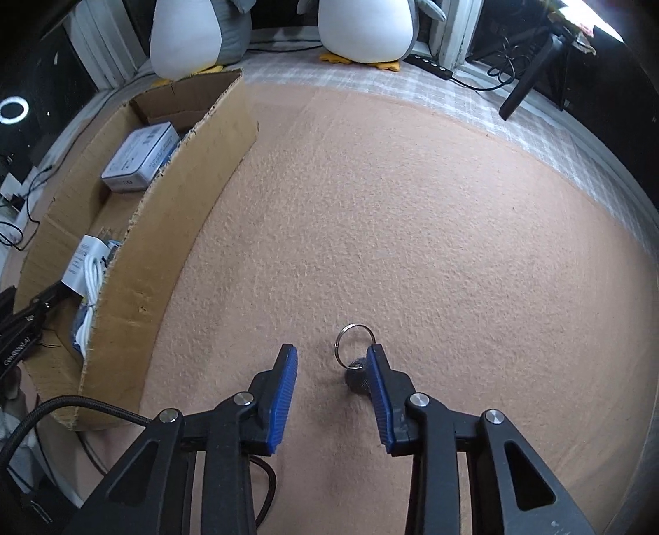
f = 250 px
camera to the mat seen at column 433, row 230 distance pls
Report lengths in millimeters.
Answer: I'd say 158 mm.
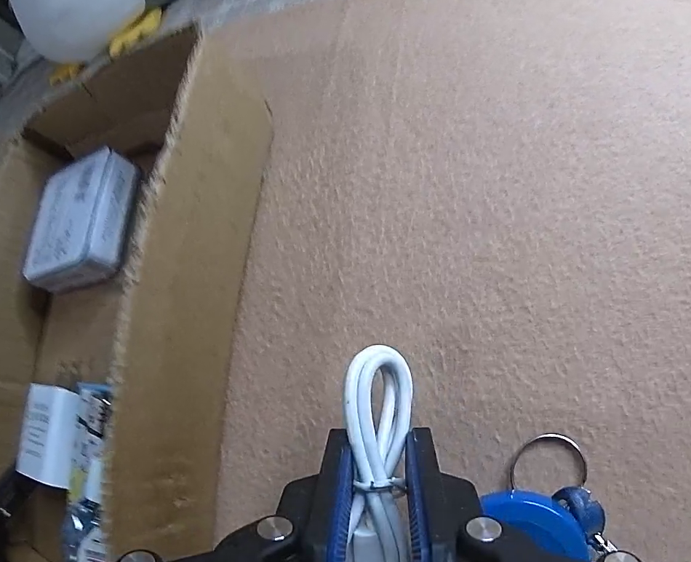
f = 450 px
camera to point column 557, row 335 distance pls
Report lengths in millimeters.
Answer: I'd say 133 mm.
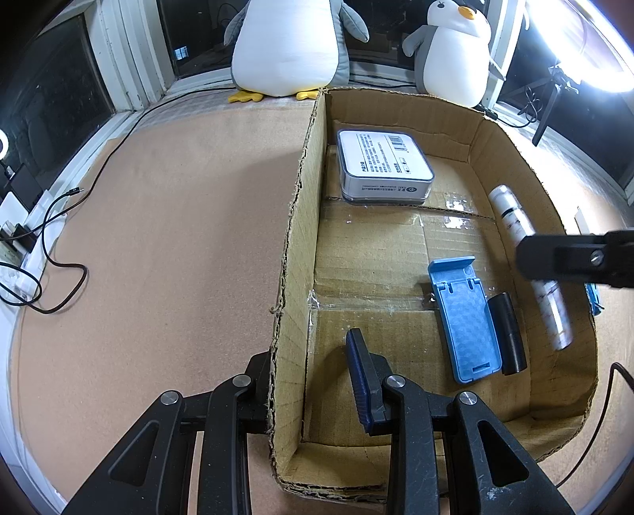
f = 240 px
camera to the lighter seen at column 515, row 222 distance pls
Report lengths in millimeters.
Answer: I'd say 81 mm.
